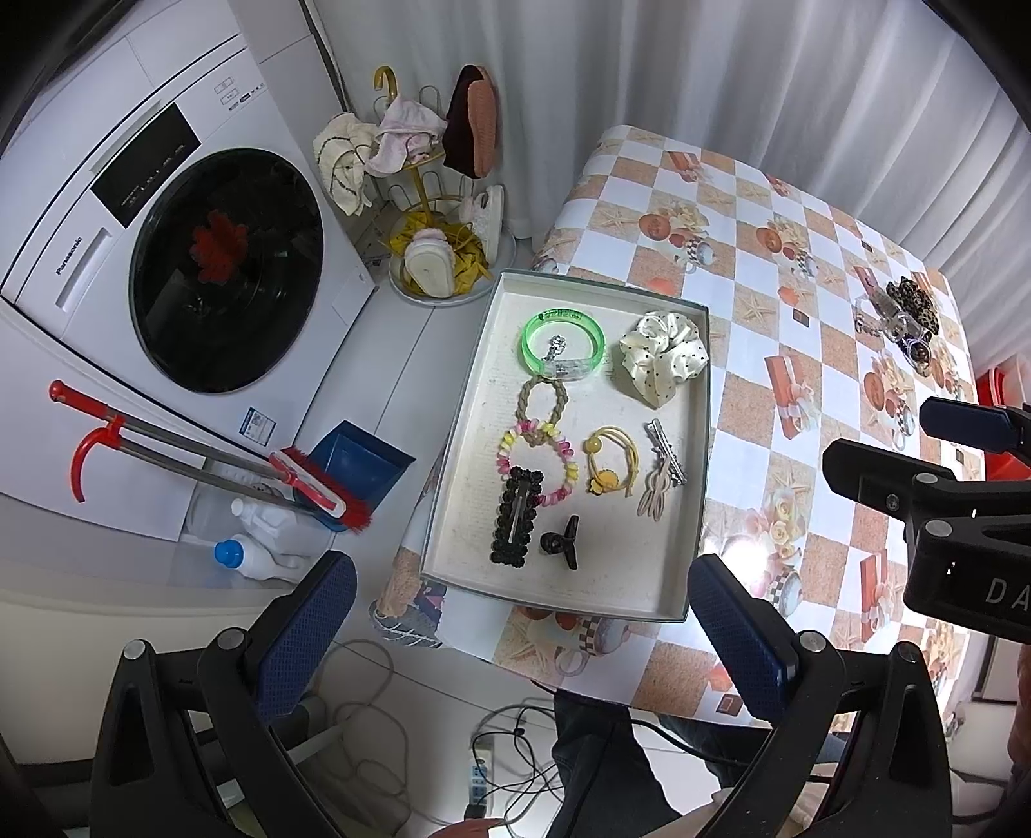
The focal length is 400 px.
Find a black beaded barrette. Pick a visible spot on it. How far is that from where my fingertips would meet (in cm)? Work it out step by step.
Where the fingertips would meet: at (519, 543), depth ≈ 13.1 cm
Black beaded barrette: at (520, 499), depth ≈ 32.1 cm
Ahead = object depth − fingertip depth = 32.1 − 13.1 = 19.0 cm
Right of the fingertips ≈ 0.1 cm
Down from the fingertips ≈ 1.3 cm
Straight-line distance = √(ahead² + right² + down²) = √(19.0² + 0.1² + 1.3²) = 19.0 cm
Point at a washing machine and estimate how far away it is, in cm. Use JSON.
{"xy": [202, 301], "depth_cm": 52.0}
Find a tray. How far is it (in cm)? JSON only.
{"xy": [635, 563], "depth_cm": 31.4}
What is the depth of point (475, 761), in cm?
69.6
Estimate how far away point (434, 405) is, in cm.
100.2
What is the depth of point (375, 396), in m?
1.014
